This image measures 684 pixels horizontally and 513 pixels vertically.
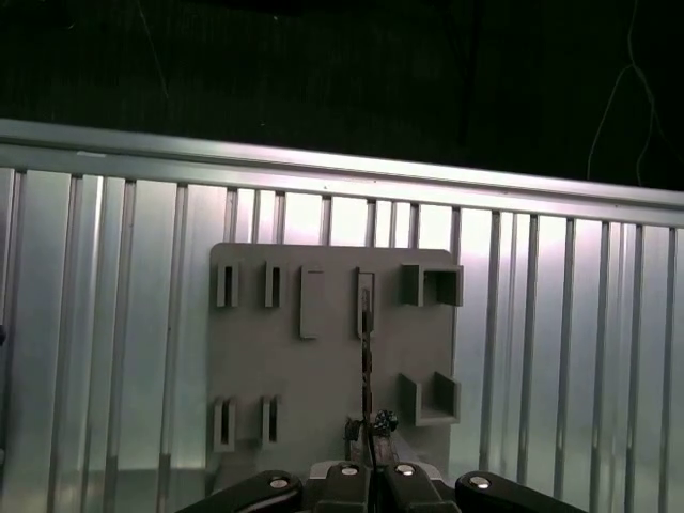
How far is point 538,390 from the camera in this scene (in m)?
0.40

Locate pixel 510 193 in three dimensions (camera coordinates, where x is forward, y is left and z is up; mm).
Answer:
(392, -156, 62)

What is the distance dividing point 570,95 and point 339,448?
4.397ft

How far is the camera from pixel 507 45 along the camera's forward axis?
1.25 meters

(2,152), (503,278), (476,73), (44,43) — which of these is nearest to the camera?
(2,152)

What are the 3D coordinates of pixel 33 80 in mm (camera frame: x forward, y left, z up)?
(1022, 754, 441)

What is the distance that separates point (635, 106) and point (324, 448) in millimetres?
1509

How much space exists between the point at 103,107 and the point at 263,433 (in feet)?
3.42

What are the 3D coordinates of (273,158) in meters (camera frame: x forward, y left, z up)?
(0.351, 0.057, 0.085)

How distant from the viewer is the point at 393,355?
0.36 meters

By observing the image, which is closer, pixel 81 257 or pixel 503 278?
pixel 81 257

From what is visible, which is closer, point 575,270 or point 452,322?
point 452,322

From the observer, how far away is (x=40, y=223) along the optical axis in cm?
31.8

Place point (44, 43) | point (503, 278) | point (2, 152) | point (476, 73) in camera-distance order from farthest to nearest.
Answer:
point (476, 73) > point (44, 43) > point (503, 278) > point (2, 152)

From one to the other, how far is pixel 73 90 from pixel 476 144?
1.07m

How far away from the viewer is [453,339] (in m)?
0.38

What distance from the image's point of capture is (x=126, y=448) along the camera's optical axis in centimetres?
33.0

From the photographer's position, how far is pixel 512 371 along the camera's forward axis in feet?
1.28

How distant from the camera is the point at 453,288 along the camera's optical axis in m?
0.34

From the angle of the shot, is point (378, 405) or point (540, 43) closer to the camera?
point (378, 405)

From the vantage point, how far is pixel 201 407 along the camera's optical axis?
340 mm

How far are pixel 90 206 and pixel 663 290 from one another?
1.746 ft

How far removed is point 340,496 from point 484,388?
0.32 m
